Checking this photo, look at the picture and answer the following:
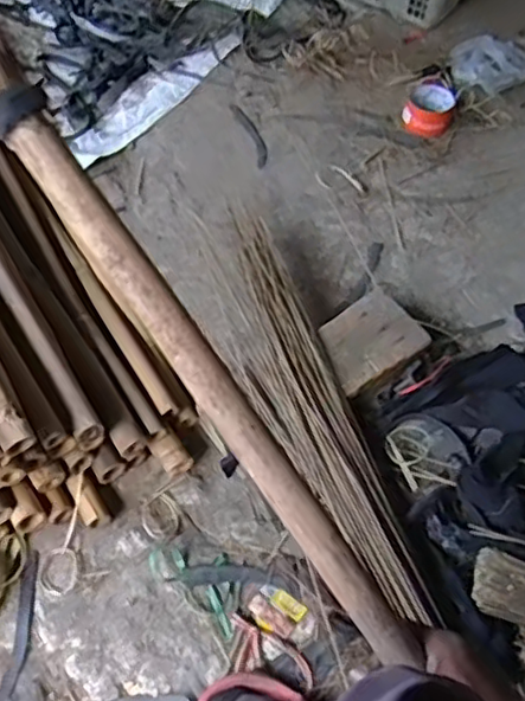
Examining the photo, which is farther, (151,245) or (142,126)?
(142,126)

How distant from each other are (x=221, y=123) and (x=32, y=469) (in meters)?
0.70

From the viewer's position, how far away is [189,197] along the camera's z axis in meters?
1.13

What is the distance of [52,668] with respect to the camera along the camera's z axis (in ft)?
2.46

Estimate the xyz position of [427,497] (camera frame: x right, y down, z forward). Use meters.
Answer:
(0.189, 0.170, 0.863)

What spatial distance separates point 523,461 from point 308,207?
19.30 inches

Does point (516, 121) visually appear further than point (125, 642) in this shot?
Yes

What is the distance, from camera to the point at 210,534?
831 mm

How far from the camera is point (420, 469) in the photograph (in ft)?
2.90

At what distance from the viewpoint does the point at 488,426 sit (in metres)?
0.91

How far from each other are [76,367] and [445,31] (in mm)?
953

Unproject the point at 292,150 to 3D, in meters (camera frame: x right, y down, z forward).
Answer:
(0.047, -0.326, 1.189)

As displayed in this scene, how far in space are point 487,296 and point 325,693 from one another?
1.898 ft

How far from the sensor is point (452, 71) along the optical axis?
125.6cm

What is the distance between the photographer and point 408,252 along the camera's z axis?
3.566ft

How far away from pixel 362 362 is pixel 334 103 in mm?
562

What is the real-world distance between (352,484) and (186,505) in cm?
19.3

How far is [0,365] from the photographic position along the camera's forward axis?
0.76 meters

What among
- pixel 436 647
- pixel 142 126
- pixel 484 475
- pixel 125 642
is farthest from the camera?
pixel 142 126

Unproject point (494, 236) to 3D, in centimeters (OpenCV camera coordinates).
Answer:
(34.3, -17.0, 111.0)

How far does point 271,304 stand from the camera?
0.93 metres

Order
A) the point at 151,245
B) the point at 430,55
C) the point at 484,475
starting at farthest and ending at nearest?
the point at 430,55
the point at 151,245
the point at 484,475

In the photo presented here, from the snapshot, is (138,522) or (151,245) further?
(151,245)
